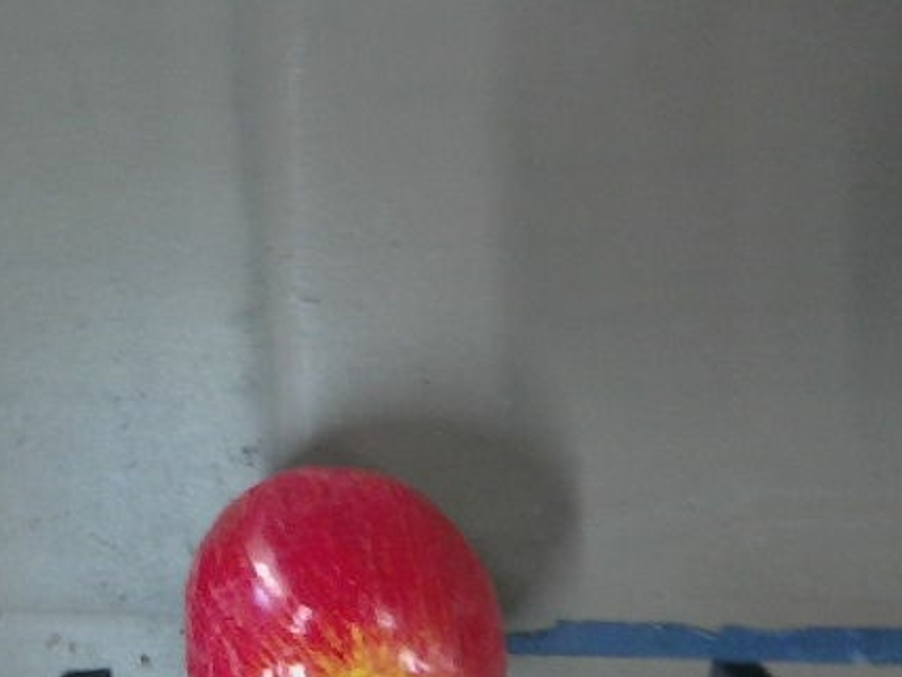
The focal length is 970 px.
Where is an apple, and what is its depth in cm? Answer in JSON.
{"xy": [344, 619], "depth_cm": 20.8}
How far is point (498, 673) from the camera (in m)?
0.22
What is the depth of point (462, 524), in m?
0.27
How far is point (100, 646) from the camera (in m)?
0.29
